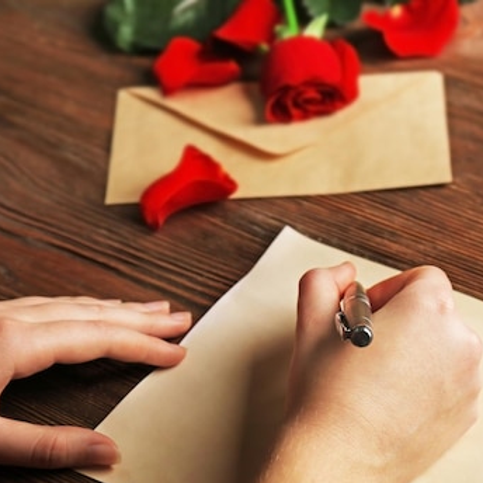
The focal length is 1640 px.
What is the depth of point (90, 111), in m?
1.082
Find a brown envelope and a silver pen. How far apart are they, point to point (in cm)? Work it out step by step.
Brown envelope: at (285, 150), depth ≈ 103.0 cm
Silver pen: at (355, 316), depth ≈ 83.9 cm
Difference in the image plane ≈ 11.2 cm
Depth difference = 103.0 - 83.9 = 19.1 cm
Straight-line distance = sqrt(difference in the image plane^2 + depth difference^2) = sqrt(11.2^2 + 19.1^2) = 22.1 cm
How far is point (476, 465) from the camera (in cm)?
84.6
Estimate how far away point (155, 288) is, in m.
0.951
